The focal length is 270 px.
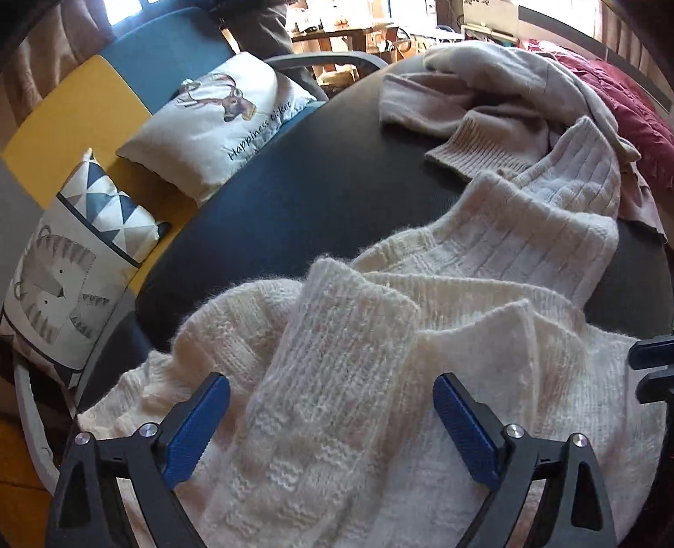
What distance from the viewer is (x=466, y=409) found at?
0.08m

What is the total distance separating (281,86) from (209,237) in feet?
2.09

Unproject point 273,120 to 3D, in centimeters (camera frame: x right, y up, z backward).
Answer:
(-16.5, 41.3, -60.4)

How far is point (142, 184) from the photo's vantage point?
0.49 m

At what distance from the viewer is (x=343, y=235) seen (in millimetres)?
203

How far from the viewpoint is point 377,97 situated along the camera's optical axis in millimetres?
313

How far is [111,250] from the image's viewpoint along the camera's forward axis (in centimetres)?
41.0

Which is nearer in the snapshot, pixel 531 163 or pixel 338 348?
pixel 338 348

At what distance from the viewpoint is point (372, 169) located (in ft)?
0.77

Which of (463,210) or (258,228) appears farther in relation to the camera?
(258,228)

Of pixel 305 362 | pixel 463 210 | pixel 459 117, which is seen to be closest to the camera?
pixel 305 362

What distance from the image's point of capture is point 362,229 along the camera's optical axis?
202 millimetres

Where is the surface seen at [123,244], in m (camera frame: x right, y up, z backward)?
(-0.463, 0.074, -0.434)

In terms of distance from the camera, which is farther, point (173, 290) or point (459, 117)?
point (459, 117)

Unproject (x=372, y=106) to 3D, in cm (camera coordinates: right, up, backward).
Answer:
(4.8, 22.6, -30.0)

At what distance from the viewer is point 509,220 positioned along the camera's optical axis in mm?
161

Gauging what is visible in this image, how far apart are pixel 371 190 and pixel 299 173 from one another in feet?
0.25

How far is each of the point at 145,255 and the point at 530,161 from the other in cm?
70.6

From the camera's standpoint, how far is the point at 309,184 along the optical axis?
0.777 feet

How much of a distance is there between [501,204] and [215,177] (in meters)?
0.56

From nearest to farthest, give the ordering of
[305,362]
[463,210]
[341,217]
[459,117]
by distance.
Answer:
[305,362]
[463,210]
[341,217]
[459,117]

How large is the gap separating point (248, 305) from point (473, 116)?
0.30m

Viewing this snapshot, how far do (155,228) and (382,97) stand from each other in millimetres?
542
